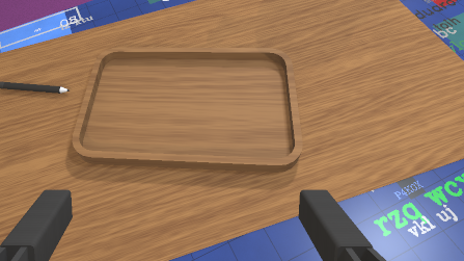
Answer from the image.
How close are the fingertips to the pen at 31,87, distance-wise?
0.338 meters
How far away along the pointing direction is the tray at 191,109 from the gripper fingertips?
0.256 meters
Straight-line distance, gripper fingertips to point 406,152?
0.297 meters
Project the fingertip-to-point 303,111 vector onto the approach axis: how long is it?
0.248 meters
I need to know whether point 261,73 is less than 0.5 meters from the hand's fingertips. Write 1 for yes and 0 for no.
1
